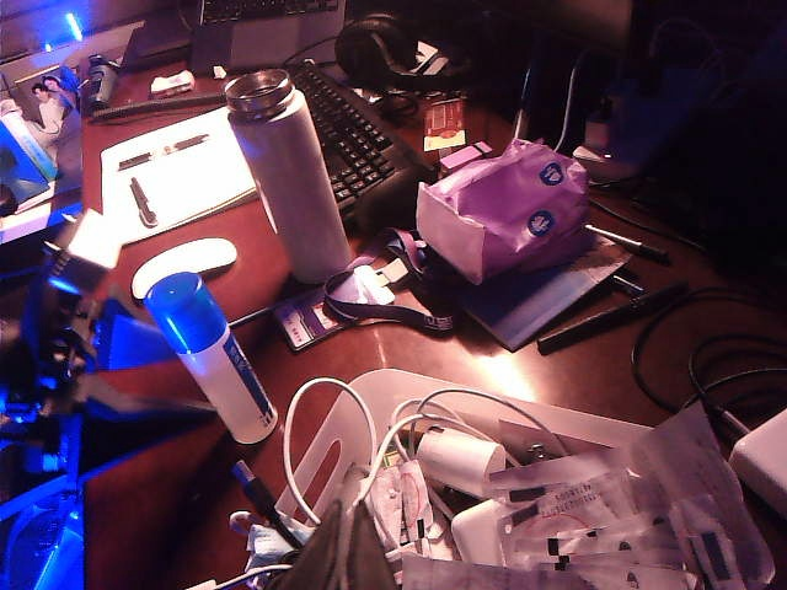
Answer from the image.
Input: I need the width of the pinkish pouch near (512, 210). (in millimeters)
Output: About 105 mm
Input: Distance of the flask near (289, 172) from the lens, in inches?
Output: About 19 in
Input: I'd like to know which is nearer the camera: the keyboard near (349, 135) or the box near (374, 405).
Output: The box
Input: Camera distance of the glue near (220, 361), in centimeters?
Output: About 38 cm
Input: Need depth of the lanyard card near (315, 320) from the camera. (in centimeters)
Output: About 53 cm
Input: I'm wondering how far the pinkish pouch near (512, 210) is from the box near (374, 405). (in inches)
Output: About 9 in
